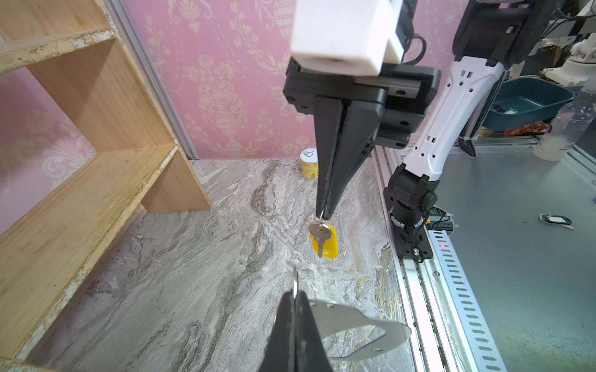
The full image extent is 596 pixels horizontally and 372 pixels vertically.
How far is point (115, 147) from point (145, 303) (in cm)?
34.0

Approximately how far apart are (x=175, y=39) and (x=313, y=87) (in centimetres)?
69.6

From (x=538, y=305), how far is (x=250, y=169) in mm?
742

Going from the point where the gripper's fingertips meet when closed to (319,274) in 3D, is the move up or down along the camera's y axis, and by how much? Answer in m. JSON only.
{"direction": "down", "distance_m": 0.136}

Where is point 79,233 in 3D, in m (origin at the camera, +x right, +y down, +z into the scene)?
(-0.332, 0.074, 0.321)

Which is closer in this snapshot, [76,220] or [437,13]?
[76,220]

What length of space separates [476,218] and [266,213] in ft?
1.725

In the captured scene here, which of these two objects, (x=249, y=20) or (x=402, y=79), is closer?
(x=402, y=79)

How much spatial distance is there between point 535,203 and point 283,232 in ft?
2.045

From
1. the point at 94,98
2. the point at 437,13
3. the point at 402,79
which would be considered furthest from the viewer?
the point at 437,13

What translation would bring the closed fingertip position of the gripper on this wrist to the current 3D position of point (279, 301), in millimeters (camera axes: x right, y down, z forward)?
(-32, 175, 331)

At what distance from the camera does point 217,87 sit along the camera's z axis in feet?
2.309

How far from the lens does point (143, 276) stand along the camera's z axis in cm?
49.8

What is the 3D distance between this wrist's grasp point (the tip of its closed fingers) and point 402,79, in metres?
0.138

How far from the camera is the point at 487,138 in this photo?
69.2 cm

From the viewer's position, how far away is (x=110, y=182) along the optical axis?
408 millimetres

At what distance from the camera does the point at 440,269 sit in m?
0.426

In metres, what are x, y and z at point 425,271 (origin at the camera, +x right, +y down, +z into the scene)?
(0.267, 0.171, 0.428)

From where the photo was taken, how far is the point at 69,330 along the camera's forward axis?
0.432 m

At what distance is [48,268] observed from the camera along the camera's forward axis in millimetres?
282

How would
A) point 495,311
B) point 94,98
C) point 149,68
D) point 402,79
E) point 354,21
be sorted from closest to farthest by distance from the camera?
point 354,21, point 402,79, point 495,311, point 94,98, point 149,68

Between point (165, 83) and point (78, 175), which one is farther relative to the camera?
point (165, 83)

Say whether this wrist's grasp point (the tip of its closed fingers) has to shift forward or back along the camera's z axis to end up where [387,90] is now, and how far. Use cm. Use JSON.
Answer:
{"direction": "forward", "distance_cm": 4.8}

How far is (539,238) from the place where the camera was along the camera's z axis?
1.477 feet

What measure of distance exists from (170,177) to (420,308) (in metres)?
0.626

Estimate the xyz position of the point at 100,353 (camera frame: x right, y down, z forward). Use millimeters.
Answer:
(-370, 304, 396)

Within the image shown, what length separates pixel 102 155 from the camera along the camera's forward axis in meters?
0.490
